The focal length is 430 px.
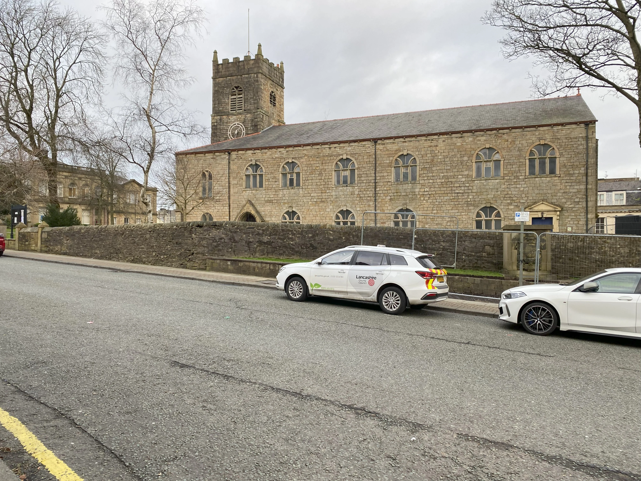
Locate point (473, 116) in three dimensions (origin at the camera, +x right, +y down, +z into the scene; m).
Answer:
(10.47, -8.45, 29.45)

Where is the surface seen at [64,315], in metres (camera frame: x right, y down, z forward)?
(-4.73, 1.39, 7.95)

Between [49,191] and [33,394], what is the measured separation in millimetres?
30675

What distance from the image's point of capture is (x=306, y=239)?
17703mm

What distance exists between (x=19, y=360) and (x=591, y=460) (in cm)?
622

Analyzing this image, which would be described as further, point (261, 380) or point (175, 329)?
point (175, 329)

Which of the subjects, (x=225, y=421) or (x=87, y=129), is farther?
(x=87, y=129)

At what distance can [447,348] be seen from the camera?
271 inches

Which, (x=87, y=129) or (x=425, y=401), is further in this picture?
(x=87, y=129)

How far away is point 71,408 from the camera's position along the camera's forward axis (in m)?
4.00

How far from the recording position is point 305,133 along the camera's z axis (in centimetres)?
3475

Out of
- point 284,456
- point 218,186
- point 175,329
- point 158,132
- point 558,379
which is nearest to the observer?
point 284,456

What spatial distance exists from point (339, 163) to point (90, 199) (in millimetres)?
32940

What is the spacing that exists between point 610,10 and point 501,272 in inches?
428

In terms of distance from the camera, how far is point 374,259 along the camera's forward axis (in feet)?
34.3

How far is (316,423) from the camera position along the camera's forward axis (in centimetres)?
388

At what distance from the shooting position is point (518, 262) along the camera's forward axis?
13.9 metres

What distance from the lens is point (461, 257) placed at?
1577 centimetres

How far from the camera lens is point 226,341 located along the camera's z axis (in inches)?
260

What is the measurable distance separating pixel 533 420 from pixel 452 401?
0.77 meters

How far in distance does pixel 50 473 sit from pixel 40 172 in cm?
2673

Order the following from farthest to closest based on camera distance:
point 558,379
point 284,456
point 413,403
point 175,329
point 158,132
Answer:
point 158,132, point 175,329, point 558,379, point 413,403, point 284,456

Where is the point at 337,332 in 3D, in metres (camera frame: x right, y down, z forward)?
(0.30, 1.63, 7.61)
